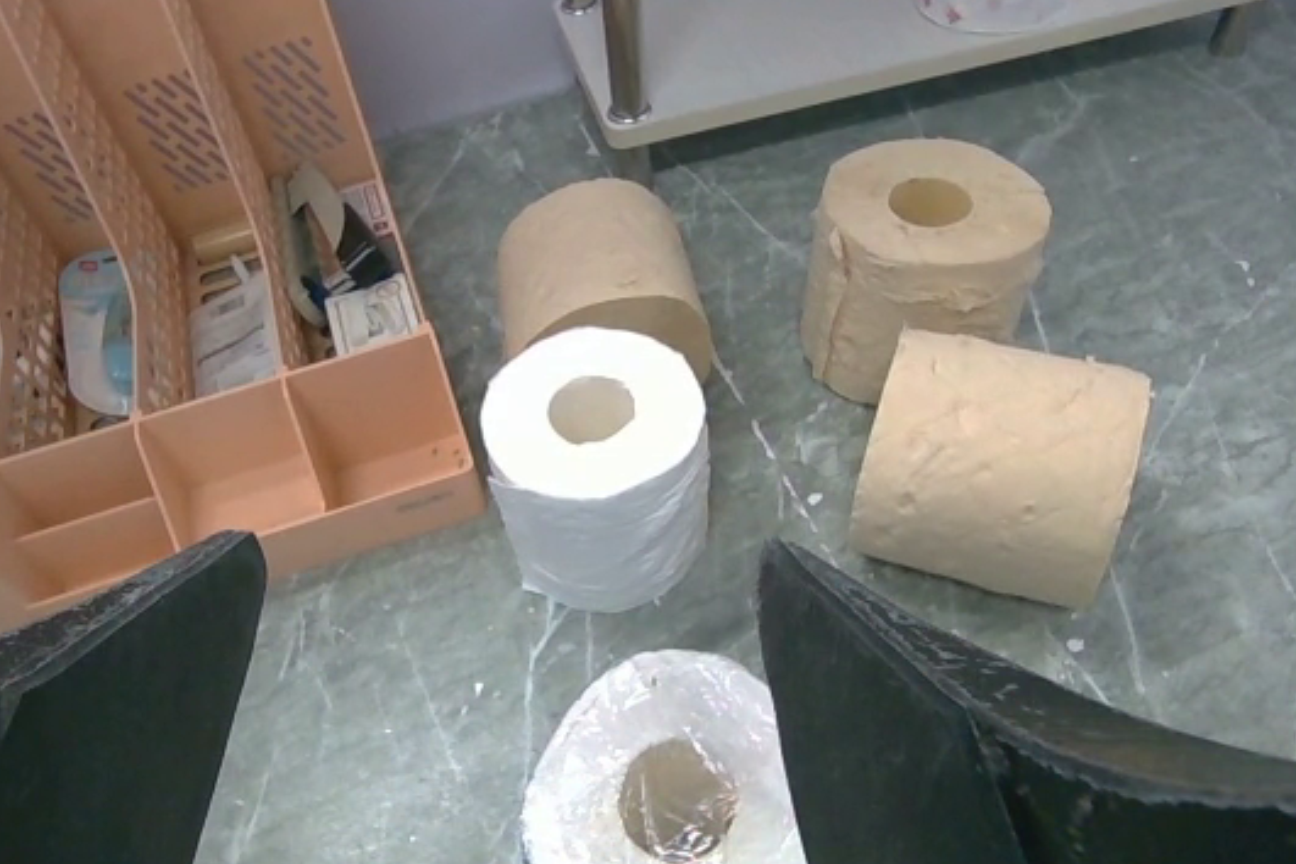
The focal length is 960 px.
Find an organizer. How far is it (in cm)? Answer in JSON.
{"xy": [40, 64], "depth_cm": 52.8}
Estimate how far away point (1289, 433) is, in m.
0.502
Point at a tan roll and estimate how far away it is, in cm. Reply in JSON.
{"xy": [999, 467], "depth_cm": 40.8}
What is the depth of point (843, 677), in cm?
10.2
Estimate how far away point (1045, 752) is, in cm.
6.6
